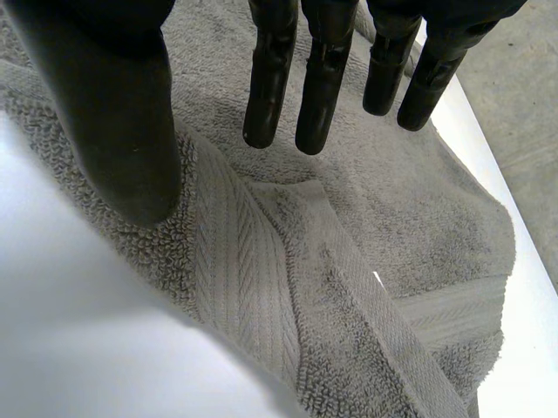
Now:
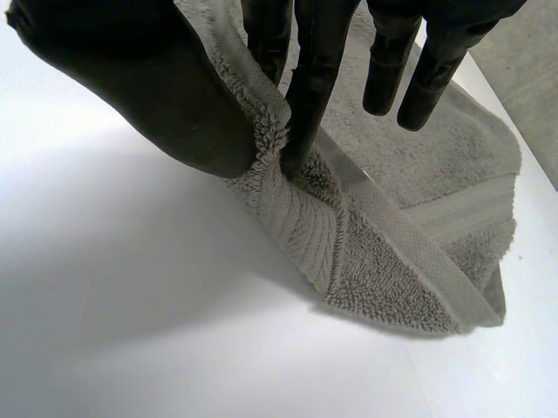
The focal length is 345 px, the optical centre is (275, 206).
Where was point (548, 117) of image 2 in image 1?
[546, 191]
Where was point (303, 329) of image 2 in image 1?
out of view
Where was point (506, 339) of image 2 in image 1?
out of view
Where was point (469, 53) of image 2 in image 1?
[472, 109]
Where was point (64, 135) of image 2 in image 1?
out of view
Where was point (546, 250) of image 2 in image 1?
[530, 344]
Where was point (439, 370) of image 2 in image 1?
out of view
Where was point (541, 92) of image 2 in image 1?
[541, 164]
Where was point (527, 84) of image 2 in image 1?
[527, 153]
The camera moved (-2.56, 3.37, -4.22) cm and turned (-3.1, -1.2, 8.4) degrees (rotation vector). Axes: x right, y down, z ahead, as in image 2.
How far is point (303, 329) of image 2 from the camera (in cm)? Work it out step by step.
Same point in image 1: out of view, so can't triangulate
Estimated depth ≈ 16.3 cm
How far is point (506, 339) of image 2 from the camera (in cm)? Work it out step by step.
Same point in image 1: out of view, so can't triangulate
Estimated depth ≈ 24.8 cm
